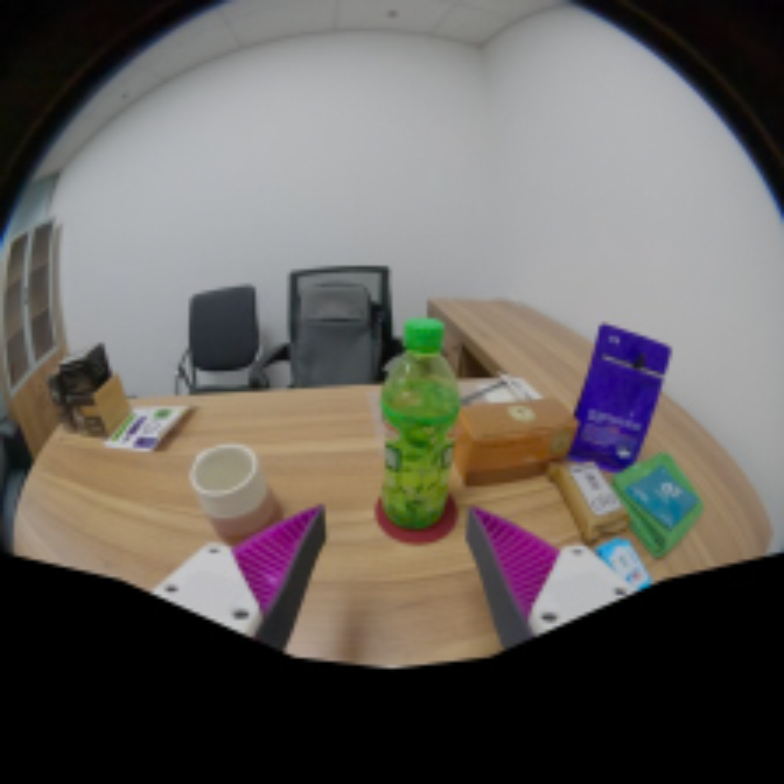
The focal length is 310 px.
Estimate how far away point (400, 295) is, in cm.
159.5
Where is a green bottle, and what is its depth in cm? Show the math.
Location: (421, 397)
Opposite edges: (386, 423), (453, 423)
Size in the image = 453 - 386 = 67 px
Real size ≈ 5.0 cm
Depth = focal length · real size / size in the image = 310 · 5.0 / 67 = 23.1 cm
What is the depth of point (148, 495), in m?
0.290
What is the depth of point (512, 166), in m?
1.113
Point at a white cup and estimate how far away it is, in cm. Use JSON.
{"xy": [232, 491], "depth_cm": 22.9}
